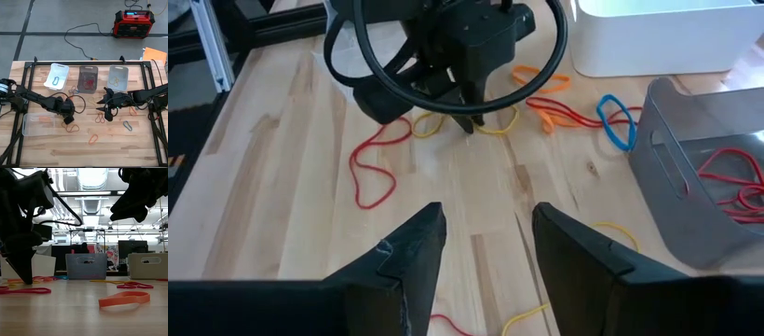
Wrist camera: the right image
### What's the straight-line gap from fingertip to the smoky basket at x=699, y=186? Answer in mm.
158

